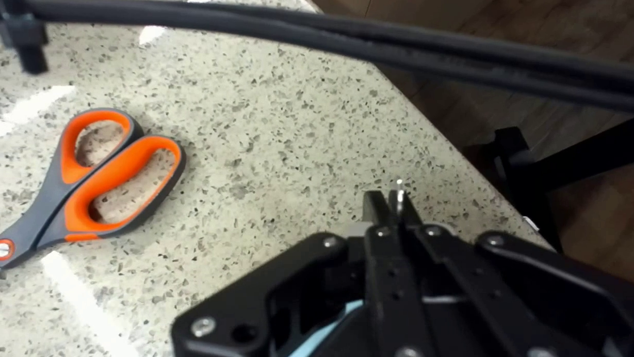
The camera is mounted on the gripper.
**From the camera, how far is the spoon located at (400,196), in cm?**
16.5 cm

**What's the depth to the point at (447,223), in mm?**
248 mm

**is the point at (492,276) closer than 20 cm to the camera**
Yep

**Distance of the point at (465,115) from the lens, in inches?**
48.7 in

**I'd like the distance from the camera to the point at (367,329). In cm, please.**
8.7 cm

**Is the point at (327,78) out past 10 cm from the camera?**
Yep

